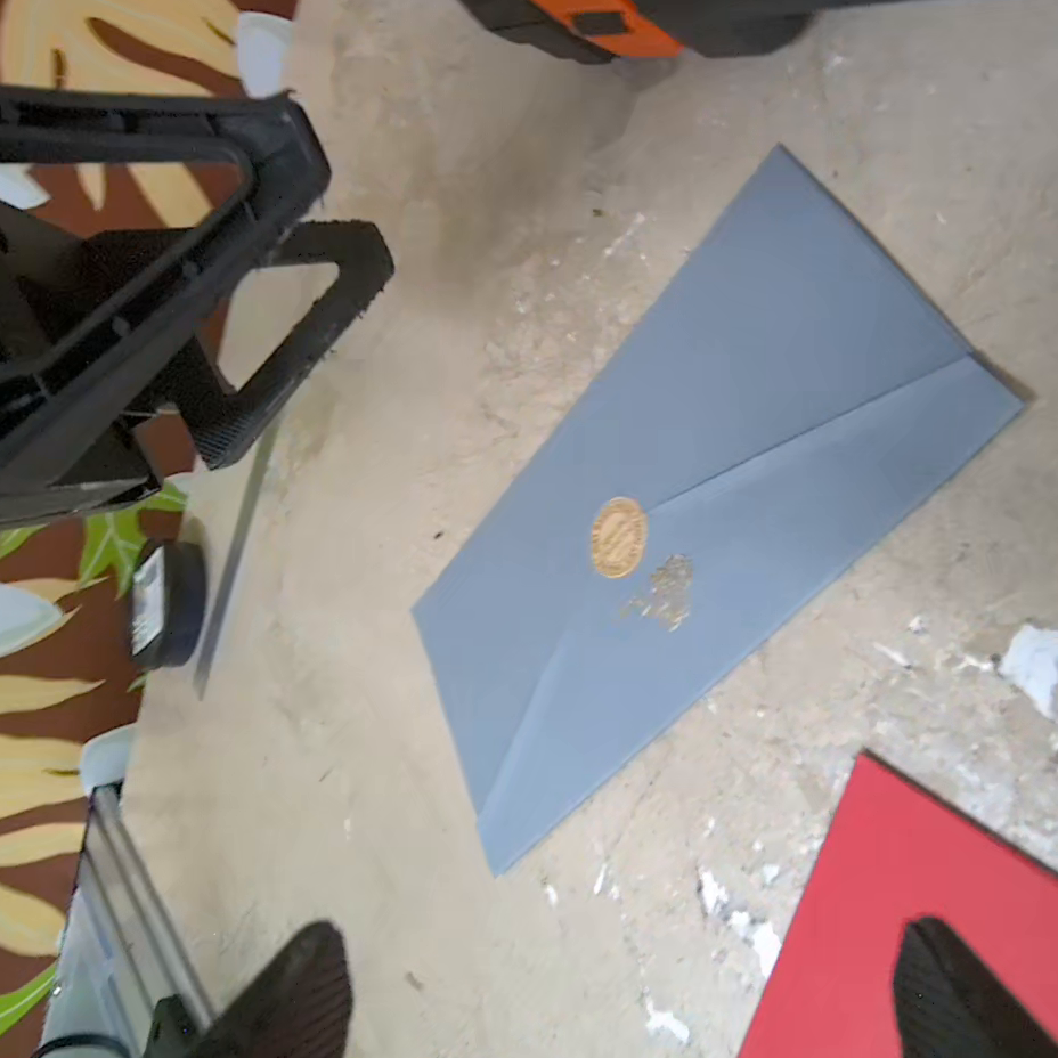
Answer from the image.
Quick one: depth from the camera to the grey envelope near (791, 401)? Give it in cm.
Roughly 21.5 cm.
